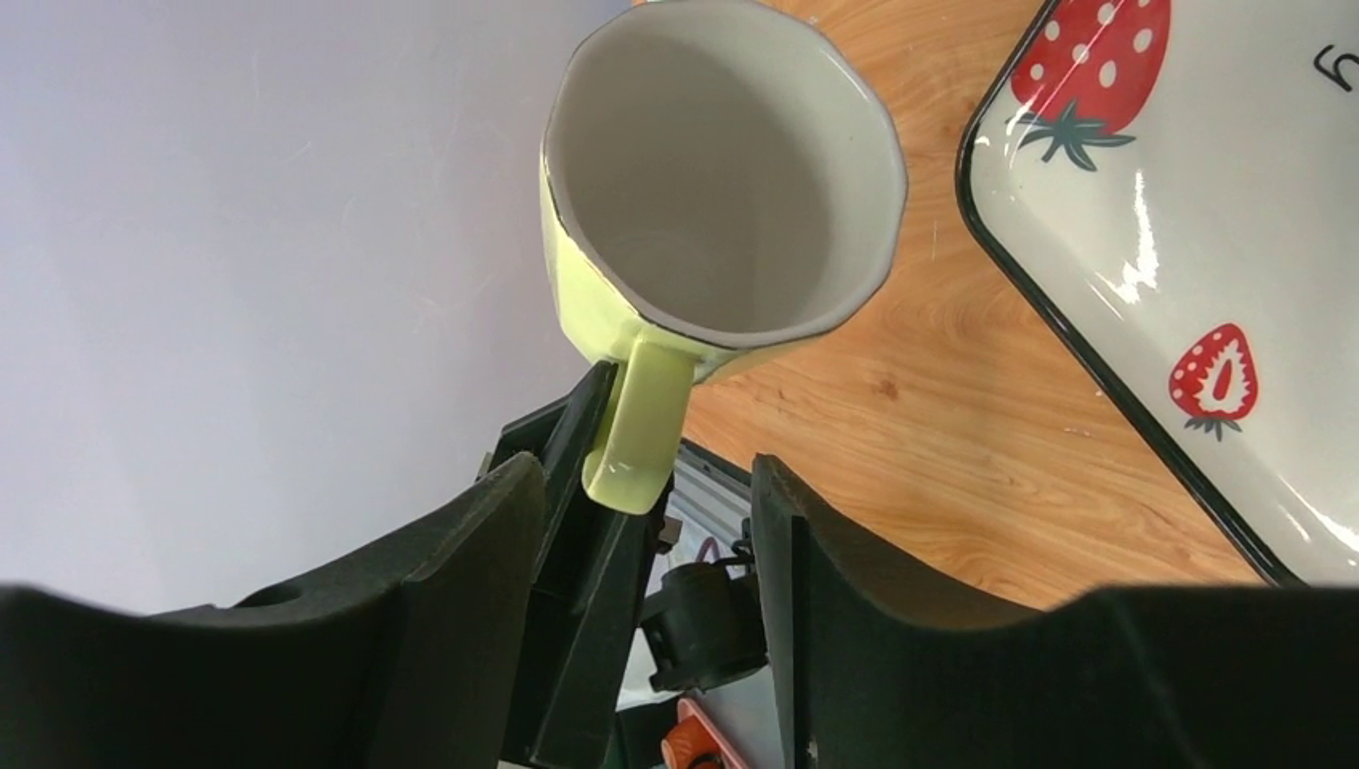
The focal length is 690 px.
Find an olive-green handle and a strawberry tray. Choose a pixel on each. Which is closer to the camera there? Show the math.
Olive-green handle: at (630, 463), depth: about 15.0 cm
Strawberry tray: at (1157, 159), depth: about 27.6 cm
Compare the depths: 15.0 < 27.6
Closer: olive-green handle
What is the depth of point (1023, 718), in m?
0.040
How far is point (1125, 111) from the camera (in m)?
0.282
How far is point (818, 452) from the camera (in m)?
0.540
